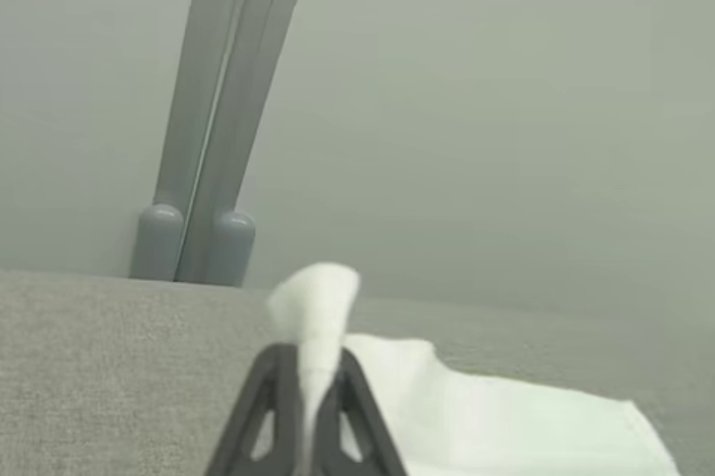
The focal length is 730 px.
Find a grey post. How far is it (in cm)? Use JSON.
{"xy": [239, 54], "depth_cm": 55.9}
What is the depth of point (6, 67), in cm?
52.7
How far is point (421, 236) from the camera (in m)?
0.712
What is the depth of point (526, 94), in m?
0.634
